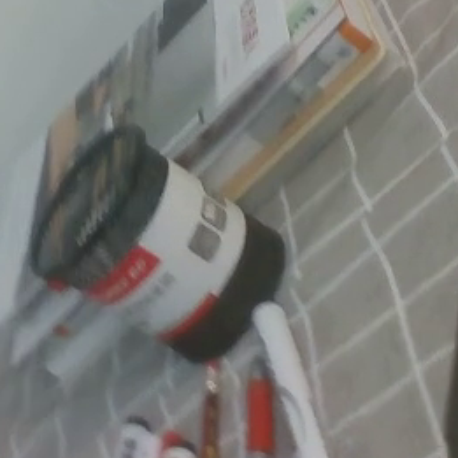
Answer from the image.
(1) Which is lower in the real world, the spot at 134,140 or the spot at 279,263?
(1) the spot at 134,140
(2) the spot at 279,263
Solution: (2) the spot at 279,263
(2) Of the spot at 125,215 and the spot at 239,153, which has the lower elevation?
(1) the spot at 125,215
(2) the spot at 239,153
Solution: (2) the spot at 239,153
